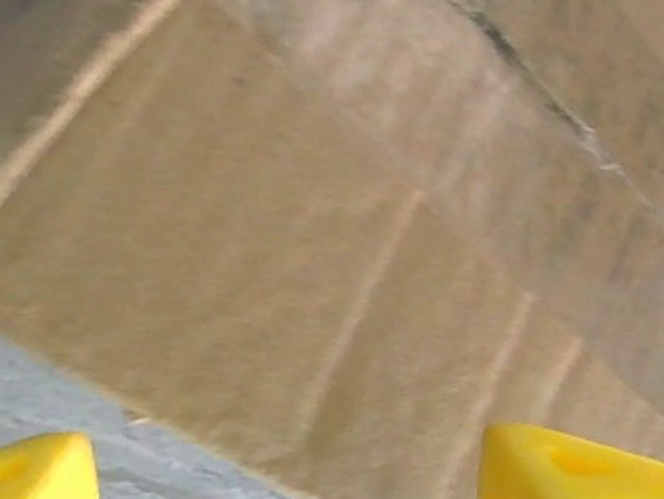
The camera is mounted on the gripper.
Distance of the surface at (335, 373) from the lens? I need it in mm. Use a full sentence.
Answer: Along the camera's viewing axis, the surface at (335, 373) is 107 mm out.
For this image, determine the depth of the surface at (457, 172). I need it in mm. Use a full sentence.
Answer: Measured from the camera, the surface at (457, 172) is 113 mm away.
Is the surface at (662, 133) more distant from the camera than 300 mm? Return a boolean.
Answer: false
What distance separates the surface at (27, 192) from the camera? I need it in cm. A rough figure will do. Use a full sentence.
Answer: The surface at (27, 192) has a depth from the camera of 8 cm.
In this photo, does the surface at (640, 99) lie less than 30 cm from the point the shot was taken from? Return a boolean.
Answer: true
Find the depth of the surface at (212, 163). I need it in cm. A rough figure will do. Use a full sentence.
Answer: From where the picture was taken, the surface at (212, 163) is about 9 cm away.
